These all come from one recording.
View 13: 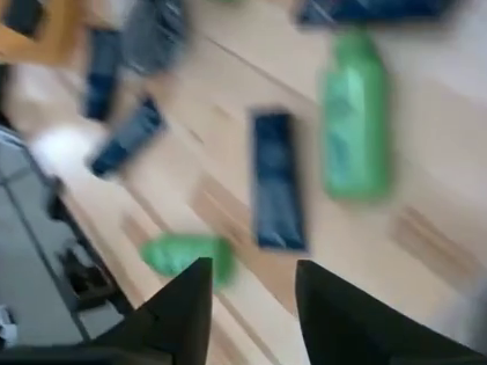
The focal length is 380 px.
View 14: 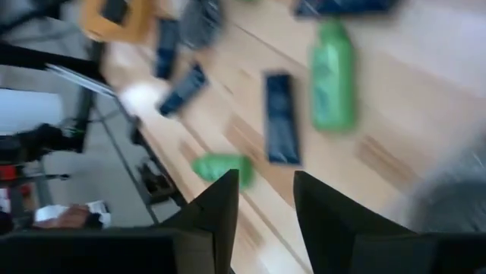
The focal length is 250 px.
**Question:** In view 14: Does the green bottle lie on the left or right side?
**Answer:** Right.

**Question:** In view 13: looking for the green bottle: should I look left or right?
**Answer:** Right.

